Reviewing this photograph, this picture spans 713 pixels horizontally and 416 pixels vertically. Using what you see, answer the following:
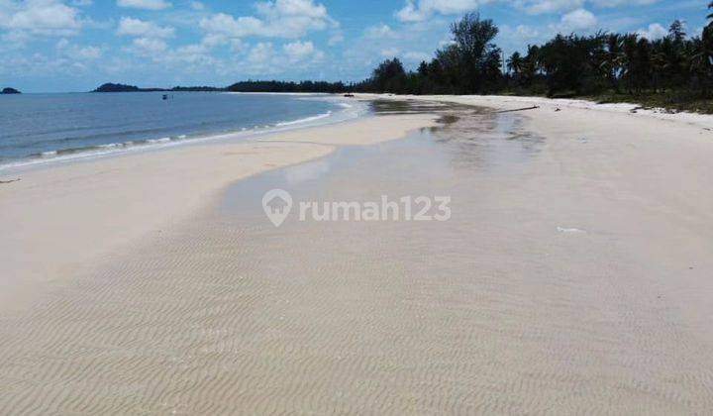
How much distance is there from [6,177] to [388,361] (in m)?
14.4

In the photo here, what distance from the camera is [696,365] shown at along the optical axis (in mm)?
3908

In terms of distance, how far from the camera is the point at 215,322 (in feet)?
15.7

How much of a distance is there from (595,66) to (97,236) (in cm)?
6833

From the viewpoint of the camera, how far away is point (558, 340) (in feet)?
14.3

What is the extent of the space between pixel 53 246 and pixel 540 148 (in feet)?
46.8

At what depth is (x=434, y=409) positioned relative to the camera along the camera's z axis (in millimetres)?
3479

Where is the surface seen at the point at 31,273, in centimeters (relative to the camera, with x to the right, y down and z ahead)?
(-371, 75, 612)

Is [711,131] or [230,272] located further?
[711,131]

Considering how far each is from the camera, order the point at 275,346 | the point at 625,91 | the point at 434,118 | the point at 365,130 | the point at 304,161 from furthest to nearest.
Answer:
the point at 625,91, the point at 434,118, the point at 365,130, the point at 304,161, the point at 275,346

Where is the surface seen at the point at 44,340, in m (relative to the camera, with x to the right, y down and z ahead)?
(-2.63, 1.11, 4.52)

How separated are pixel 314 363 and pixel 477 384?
3.98 feet

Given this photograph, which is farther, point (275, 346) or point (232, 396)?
point (275, 346)

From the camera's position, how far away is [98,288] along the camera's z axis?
5.65m

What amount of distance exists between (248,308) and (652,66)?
60.3 metres

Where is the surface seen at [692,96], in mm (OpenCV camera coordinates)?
(21779, -7217, 34781)

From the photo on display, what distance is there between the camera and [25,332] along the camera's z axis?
15.3ft

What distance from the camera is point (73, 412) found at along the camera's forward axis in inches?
138

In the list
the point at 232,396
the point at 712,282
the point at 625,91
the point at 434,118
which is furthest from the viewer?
the point at 625,91

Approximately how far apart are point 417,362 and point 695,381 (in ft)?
6.30

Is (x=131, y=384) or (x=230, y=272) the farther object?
(x=230, y=272)

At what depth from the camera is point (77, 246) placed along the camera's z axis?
23.5 ft

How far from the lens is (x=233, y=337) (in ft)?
14.8
